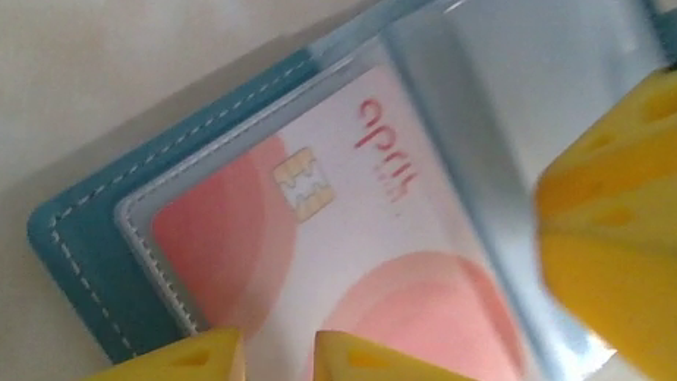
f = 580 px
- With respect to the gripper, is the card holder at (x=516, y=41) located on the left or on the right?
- Right
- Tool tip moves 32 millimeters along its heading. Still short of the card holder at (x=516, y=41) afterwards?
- Yes
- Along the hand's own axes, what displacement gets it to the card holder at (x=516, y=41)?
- Right: 52 millimeters / up: 38 millimeters / forward: 55 millimeters
